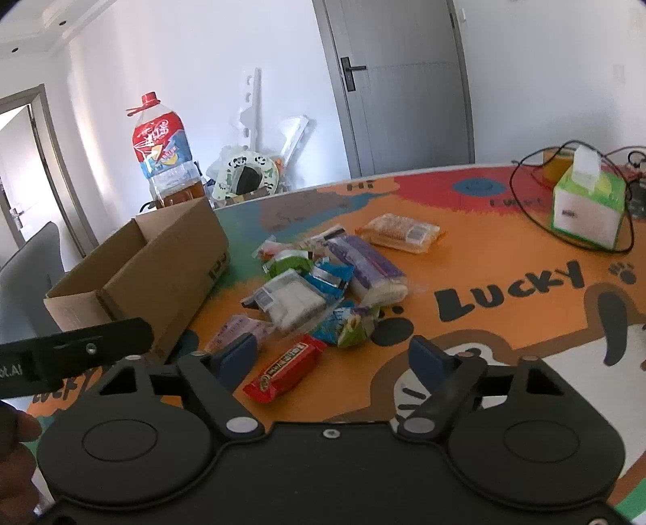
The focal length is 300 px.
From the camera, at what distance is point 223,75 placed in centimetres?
164.2

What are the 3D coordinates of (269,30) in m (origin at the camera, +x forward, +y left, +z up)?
(1.468, 0.401, 1.516)

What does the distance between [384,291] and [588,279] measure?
0.737 feet

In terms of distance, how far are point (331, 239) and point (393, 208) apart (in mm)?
160

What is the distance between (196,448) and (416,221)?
33.3 cm

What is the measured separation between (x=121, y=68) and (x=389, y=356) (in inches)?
106.03

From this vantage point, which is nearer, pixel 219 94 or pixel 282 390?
pixel 282 390

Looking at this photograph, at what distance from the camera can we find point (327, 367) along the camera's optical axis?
9.02 inches

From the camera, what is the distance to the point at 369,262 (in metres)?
0.284

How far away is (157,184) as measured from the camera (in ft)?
1.632

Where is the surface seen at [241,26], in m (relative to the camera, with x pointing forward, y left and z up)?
(1.447, 0.589, 1.568)

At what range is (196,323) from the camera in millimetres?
310

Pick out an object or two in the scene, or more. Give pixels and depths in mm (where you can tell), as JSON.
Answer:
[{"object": "painted bench", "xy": [505, 323], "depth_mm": 222}, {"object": "black wire", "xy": [568, 240]}, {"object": "red candy bar", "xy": [285, 374], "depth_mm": 210}, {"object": "tissue box", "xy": [586, 210], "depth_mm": 257}]

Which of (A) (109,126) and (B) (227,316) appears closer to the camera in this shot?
(B) (227,316)

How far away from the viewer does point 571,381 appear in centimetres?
15.7

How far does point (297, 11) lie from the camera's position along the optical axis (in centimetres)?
139.1

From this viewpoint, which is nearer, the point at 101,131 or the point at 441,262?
the point at 441,262

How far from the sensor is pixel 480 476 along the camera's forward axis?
38mm
